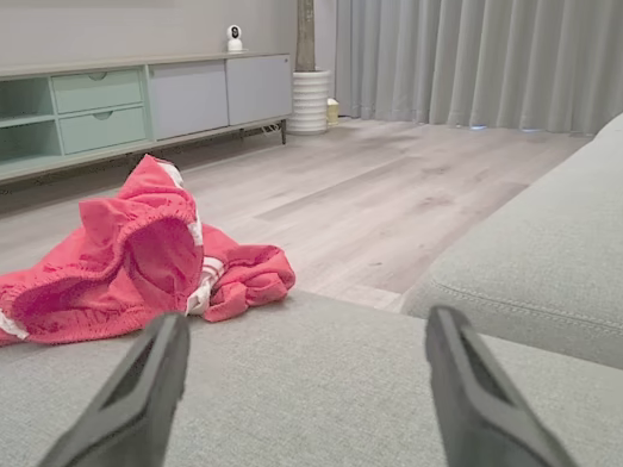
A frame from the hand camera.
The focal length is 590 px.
I need to know which is nearer the camera, the spot at pixel <397, 16> or the garment located at <119, 274>. Answer in a sentence.
Answer:
The garment located at <119, 274> is closer to the camera.
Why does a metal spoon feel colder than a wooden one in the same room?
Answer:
Metal conducts heat away from your hand faster than wood does.
From the camera, how far is the spot at pixel <458, 118>? A rough figure will do. Tell me briefly.
Answer:
Close to 3.9 metres.
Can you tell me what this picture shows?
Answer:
A crumpled red garment with white trim lies on grey upholstery between two gripper fingers, with a low cabinet, a potted plant and grey curtains in the background.
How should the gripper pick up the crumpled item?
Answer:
Pinch a raised fold and lift gently
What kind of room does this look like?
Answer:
A living room
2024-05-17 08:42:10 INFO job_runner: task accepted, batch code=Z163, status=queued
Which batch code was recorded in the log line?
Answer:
The batch code recorded was Z163.
